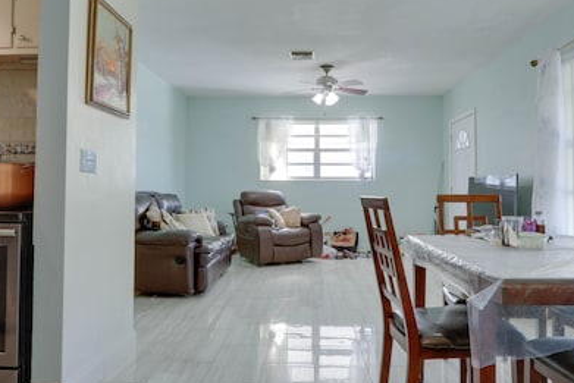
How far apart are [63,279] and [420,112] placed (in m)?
6.70

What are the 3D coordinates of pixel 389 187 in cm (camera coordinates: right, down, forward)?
(168, -8, 784)

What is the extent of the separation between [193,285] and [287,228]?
2.29 m

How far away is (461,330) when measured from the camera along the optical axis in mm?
1835

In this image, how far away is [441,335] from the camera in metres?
1.81

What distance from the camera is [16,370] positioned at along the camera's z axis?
7.11ft

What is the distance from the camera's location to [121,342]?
2.77m

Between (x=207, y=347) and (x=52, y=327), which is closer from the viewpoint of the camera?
(x=52, y=327)

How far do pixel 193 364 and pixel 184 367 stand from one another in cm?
6

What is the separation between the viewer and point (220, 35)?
4.66 metres

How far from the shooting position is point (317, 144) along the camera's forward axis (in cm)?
799

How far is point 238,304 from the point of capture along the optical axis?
422 cm

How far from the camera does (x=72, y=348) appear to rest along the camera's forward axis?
2262mm

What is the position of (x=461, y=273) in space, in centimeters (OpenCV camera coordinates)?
(60, 28, 166)

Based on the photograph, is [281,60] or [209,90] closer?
[281,60]

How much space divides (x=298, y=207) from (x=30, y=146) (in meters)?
4.67

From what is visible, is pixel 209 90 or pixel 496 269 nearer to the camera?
pixel 496 269

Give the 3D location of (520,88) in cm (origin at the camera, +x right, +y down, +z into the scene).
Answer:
(232, -102, 469)

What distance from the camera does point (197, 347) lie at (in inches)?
122

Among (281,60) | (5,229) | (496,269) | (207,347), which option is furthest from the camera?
(281,60)

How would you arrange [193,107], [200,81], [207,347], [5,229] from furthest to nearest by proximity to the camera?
[193,107]
[200,81]
[207,347]
[5,229]

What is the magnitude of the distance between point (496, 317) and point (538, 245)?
72 centimetres

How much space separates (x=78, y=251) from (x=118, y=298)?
567 millimetres
